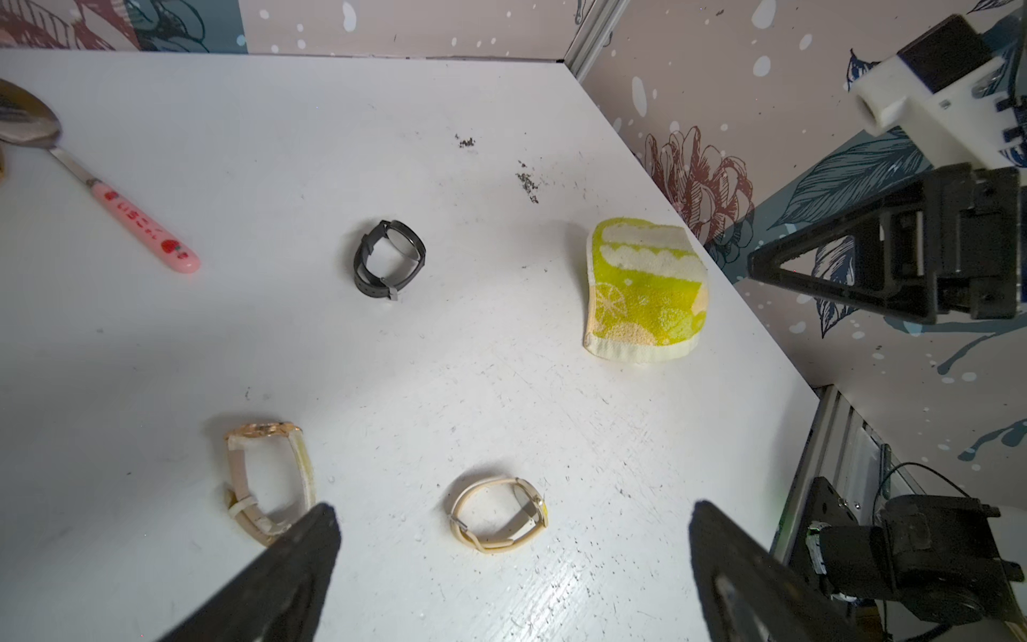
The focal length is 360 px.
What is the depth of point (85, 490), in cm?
19.4
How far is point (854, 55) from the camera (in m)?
0.455
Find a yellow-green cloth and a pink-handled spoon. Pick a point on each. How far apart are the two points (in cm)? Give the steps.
Yellow-green cloth: at (644, 289), depth ≈ 37.9 cm
Pink-handled spoon: at (111, 205), depth ≈ 24.8 cm
Difference across the image ≈ 41.8 cm
Depth difference = 37.9 - 24.8 = 13.1 cm
Distance = √(difference across the image² + depth difference²) = √(41.8² + 13.1²) = 43.8 cm
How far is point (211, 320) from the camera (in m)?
0.253
